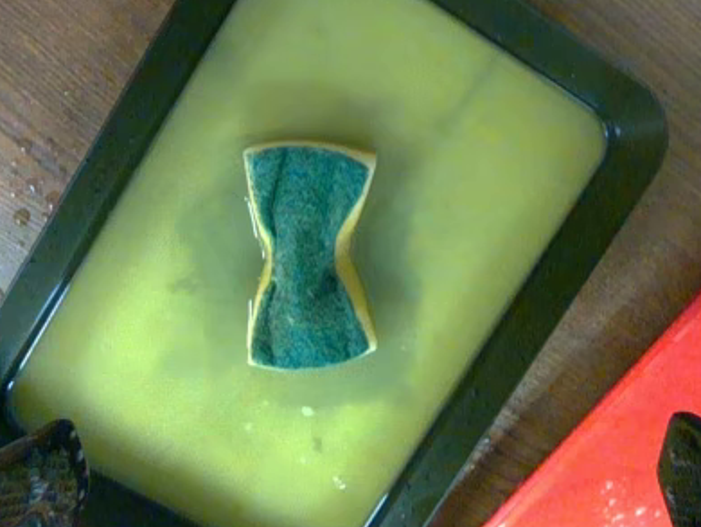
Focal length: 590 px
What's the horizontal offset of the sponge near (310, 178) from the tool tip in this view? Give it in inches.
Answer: Left by 1.0in
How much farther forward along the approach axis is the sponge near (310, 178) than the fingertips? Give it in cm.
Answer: 14.7cm
